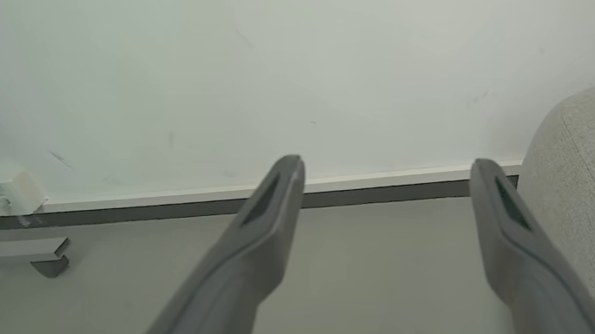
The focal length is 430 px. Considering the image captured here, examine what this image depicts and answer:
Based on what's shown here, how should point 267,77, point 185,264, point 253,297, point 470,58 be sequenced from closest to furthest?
1. point 253,297
2. point 470,58
3. point 267,77
4. point 185,264

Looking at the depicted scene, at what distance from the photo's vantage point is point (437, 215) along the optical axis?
764 mm

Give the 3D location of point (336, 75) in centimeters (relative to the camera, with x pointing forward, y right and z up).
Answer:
(70.1, 6.4, 15.2)

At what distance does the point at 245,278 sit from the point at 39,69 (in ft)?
3.023

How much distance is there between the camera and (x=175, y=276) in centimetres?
85.7

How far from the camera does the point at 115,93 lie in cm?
84.7

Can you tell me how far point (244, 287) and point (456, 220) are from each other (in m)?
0.724

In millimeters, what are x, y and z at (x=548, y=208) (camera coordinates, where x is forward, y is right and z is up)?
(338, 219, -38)

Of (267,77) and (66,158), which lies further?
(66,158)

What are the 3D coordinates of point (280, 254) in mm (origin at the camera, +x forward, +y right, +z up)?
(91, -3, -18)

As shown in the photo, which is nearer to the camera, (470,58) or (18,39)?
(470,58)

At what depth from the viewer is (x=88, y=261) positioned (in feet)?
3.212

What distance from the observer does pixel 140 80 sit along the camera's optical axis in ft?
2.673

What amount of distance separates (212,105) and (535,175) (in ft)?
1.909

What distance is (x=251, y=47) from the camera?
0.714m

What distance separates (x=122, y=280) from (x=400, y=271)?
535 mm

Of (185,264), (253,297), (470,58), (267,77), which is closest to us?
(253,297)

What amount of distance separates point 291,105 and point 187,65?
187 millimetres

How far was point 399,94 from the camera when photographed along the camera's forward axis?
27.07 inches

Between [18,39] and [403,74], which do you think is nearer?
[403,74]

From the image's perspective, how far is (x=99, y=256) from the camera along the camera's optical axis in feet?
3.220

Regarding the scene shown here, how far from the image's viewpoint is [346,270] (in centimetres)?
73.5

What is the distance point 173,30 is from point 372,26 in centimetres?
32.8
